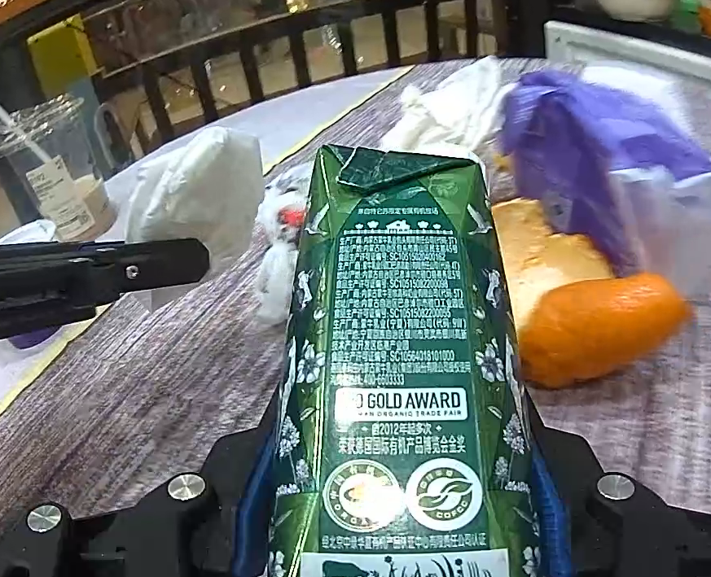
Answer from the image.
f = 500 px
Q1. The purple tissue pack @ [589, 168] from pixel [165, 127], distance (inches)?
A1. 52.6 inches

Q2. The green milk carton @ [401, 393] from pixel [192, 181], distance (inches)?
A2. 5.0 inches

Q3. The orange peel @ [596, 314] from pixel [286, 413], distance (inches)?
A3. 4.8 inches

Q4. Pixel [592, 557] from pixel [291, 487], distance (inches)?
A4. 2.0 inches

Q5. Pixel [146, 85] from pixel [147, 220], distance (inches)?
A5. 50.4 inches

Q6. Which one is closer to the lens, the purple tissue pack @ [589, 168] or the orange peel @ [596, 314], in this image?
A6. the orange peel

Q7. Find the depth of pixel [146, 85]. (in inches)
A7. 48.3 inches

